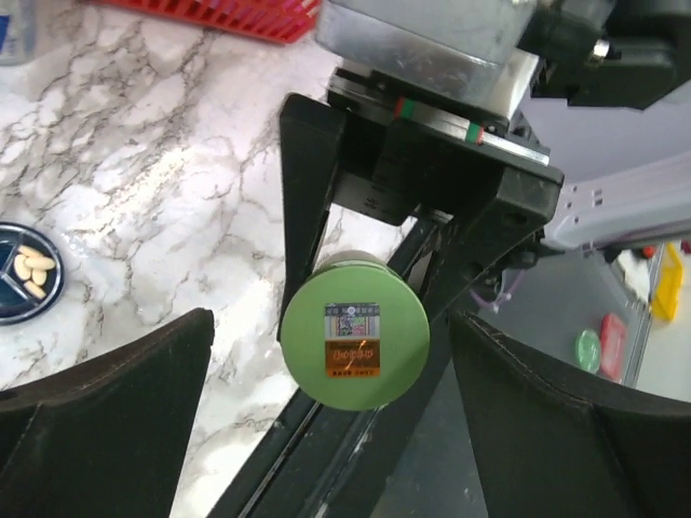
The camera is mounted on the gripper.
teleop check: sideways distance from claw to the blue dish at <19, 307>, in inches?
9.1in left
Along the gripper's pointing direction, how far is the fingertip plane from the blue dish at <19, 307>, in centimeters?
8.9cm
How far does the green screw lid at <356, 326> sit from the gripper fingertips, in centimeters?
1.6cm
